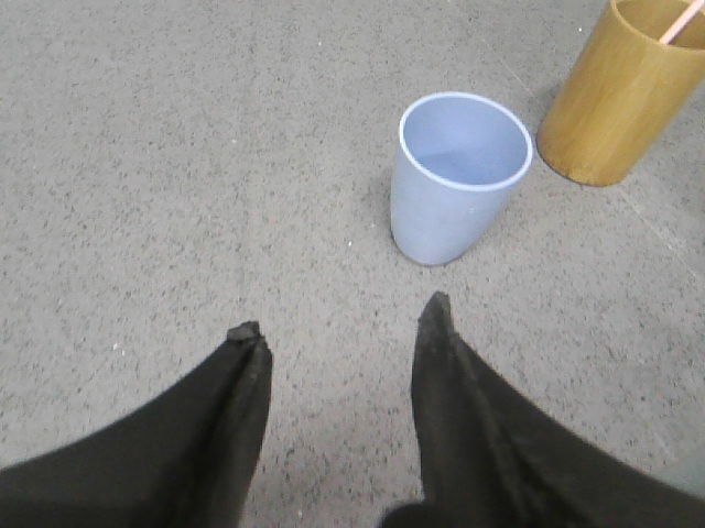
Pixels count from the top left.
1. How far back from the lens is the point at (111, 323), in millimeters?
343 mm.
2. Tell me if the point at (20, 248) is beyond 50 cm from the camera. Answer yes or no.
No.
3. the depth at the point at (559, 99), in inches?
16.8 in.
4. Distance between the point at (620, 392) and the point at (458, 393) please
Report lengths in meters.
0.299 m.
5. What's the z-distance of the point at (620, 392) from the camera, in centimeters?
34.6 cm.
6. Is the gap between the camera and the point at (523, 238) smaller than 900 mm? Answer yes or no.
Yes.
